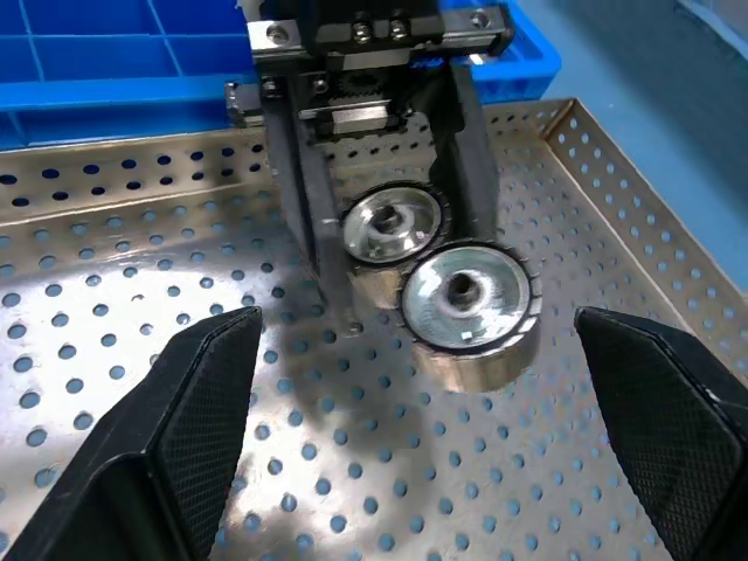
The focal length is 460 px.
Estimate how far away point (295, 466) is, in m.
0.175
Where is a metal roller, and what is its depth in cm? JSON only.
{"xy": [471, 303], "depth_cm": 11.7}
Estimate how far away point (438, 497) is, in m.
0.183
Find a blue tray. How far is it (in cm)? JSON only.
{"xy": [165, 46], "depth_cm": 23.4}
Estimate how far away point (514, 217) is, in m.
0.284
